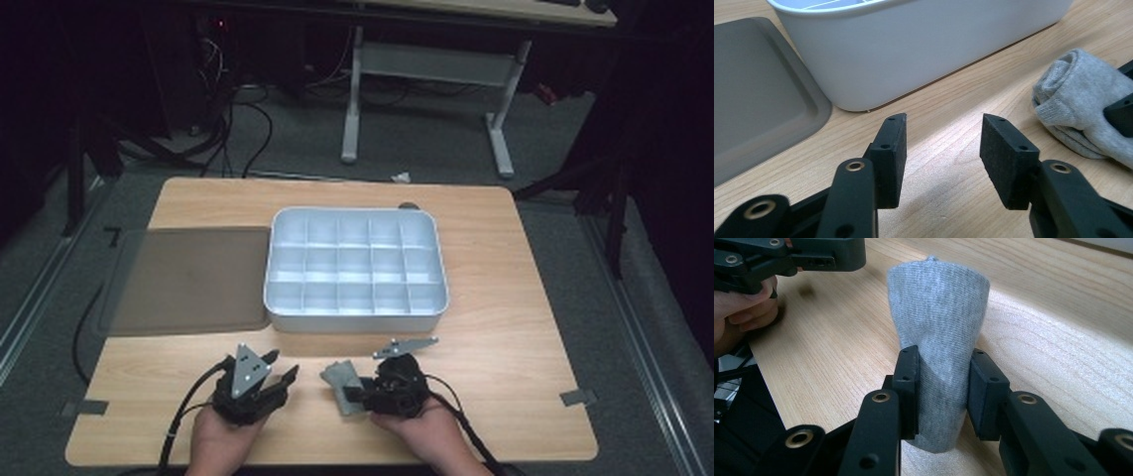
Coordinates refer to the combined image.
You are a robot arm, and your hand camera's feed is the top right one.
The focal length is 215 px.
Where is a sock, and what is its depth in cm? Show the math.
Pixel: (1081, 108)
Edge pixels: (1070, 148), (1119, 70)
Apparent size = sqrt((1119 - 1070)**2 + (148 - 70)**2) = 92 px
Physical size ~ 5.3 cm
Depth = focal length * physical size / apparent size = 215 * 5.3 / 92 = 12.4 cm
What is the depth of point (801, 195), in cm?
12.4
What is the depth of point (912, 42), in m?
0.14
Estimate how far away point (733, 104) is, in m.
0.17
